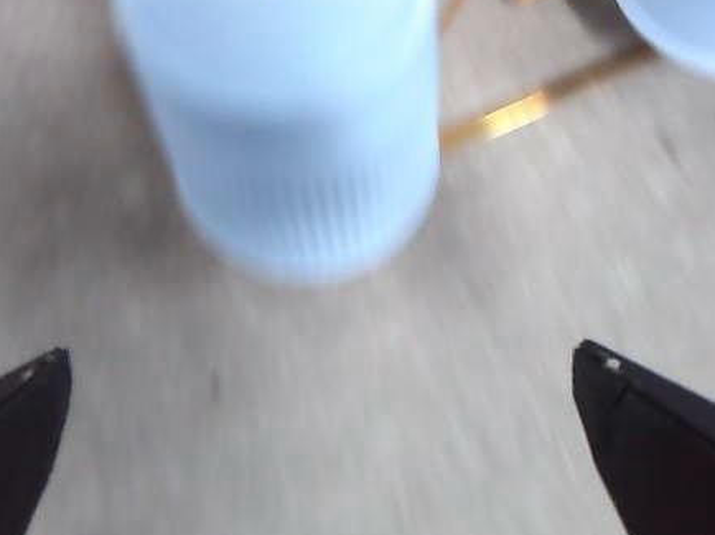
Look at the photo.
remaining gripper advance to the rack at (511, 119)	6.7 inches
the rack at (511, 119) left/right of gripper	right
